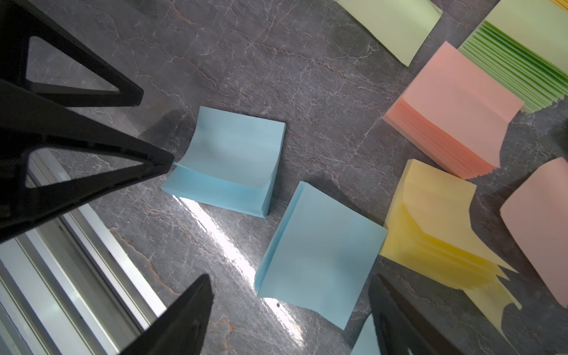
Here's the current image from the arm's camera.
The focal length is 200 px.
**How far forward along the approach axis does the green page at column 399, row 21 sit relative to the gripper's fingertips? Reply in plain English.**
161 millimeters ahead.

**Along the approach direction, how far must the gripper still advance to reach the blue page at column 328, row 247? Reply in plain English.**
About 54 millimeters.

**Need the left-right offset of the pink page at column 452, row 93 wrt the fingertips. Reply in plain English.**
133 millimeters right to line up with the pink page at column 452, row 93.

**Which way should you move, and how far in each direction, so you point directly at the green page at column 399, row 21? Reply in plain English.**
Shift it 100 millimeters right and 122 millimeters up.

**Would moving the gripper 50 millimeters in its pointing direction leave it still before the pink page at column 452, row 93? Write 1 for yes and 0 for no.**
1

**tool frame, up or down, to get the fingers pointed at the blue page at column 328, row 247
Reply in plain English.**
For pointing at the blue page at column 328, row 247, the required vertical shift in gripper coordinates is down.

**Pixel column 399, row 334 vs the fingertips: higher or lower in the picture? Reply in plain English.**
In the picture, pixel column 399, row 334 appears lower than the fingertips.

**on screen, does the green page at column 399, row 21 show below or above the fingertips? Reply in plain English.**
In the image, the green page at column 399, row 21 is above the fingertips.

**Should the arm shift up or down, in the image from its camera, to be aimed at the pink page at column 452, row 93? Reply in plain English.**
Shift up.

